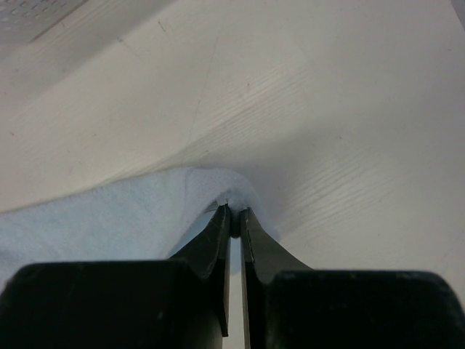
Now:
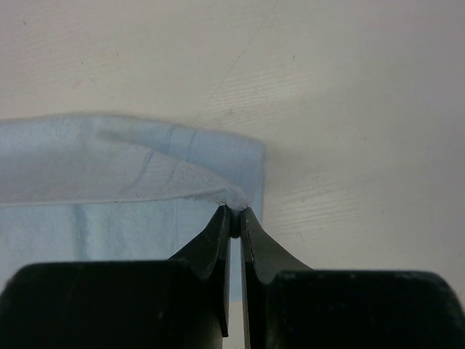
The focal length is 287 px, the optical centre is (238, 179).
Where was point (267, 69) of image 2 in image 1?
[228, 104]
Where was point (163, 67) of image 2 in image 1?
[136, 133]
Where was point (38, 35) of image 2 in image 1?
[25, 140]
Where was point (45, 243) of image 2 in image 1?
hidden
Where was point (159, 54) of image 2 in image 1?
[129, 122]
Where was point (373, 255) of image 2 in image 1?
[383, 243]
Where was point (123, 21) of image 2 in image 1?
[89, 104]
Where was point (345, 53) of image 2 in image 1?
[294, 65]
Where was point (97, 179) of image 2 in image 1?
[114, 246]
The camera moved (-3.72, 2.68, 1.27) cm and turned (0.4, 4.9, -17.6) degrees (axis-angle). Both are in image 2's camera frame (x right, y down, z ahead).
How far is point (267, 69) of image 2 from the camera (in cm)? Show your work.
Match in image 1: (228, 104)
Lens distortion: small
Corrected for the turn = (228, 104) rotated by (-0.4, -4.9, 17.6) degrees = (227, 103)
Shift in x = 227 - 267 = -40 px
Pixels from centre = 227 - 238 = -11 px
Depth = (focal length * move right - pixels from centre * move ahead) / shift = (287 * (-3.72) - (-11) * 1.27) / (-40) = (-1067.64 - (-13.97)) / (-40) = -1053.67 / (-40) = 26.3 cm
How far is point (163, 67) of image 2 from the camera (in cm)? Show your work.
Match in image 1: (136, 133)
Lens distortion: small
Corrected for the turn = (136, 133) rotated by (-0.4, -4.9, 17.6) degrees = (127, 100)
Shift in x = 127 - 163 = -36 px
Pixels from centre = 127 - 238 = -111 px
Depth = (focal length * move right - pixels from centre * move ahead) / shift = (287 * (-3.72) - (-111) * 1.27) / (-36) = (-1067.64 - (-140.97)) / (-36) = -926.67 / (-36) = 25.7 cm
